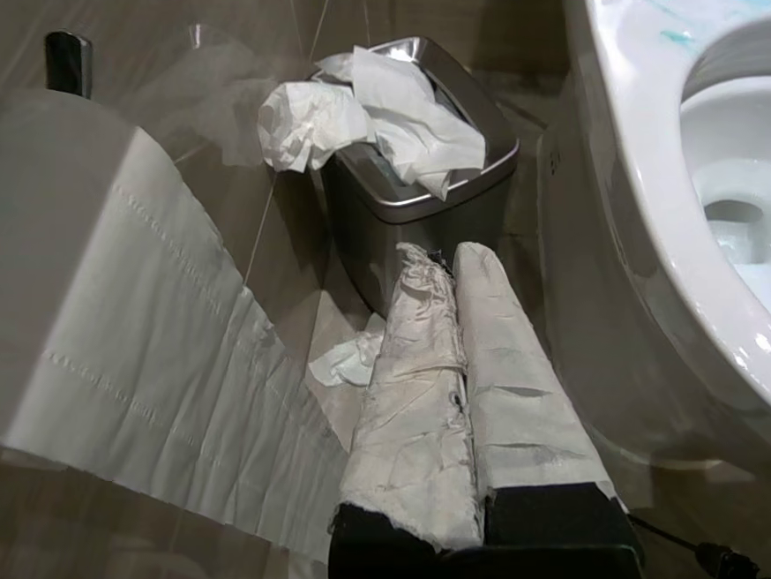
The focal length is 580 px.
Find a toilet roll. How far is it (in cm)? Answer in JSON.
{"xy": [33, 264], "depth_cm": 15.5}
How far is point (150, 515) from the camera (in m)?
0.403
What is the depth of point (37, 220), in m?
0.159
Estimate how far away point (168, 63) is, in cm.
36.5
